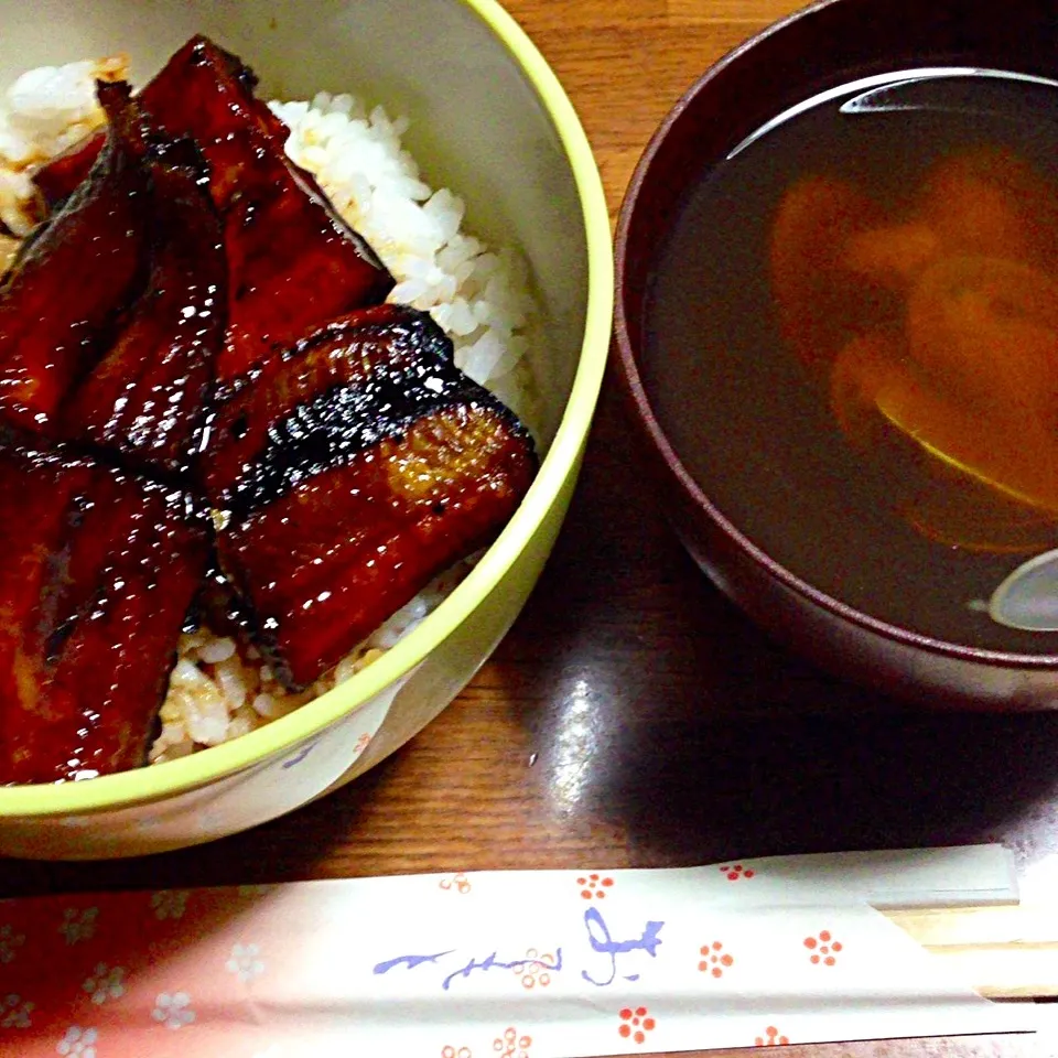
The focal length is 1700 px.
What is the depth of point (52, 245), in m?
0.343
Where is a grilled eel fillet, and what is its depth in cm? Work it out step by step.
Position in the image: (357, 481)
Edges: (258, 639), (446, 338)
Size in the image = √((446 - 258)² + (639 - 338)²) = 355 px
Real size ≈ 7.0 cm
Distance from the camera = focal length × real size / size in the image = 1700 × 7.0 / 355 = 33.5 cm
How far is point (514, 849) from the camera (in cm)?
35.4
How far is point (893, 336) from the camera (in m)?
0.356
